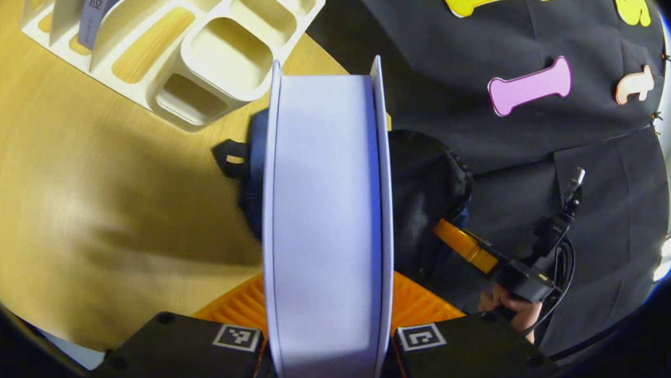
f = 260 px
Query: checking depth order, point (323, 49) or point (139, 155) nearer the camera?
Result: point (139, 155)
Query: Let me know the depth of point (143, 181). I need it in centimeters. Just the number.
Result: 24.1
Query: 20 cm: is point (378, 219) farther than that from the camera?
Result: no
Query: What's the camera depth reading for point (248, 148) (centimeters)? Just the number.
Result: 36.3
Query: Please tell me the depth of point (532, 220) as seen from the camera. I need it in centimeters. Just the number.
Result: 70.3
